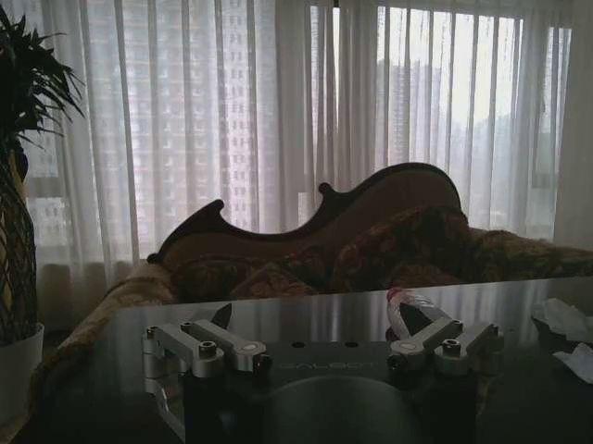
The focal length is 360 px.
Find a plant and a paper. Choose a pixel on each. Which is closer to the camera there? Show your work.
Plant: pixel (44, 74), depth ≈ 154.7 cm
Paper: pixel (562, 318), depth ≈ 48.4 cm
Compare the depths: 48.4 < 154.7
Answer: paper
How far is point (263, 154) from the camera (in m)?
2.38
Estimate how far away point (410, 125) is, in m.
2.58
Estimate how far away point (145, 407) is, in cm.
33.1
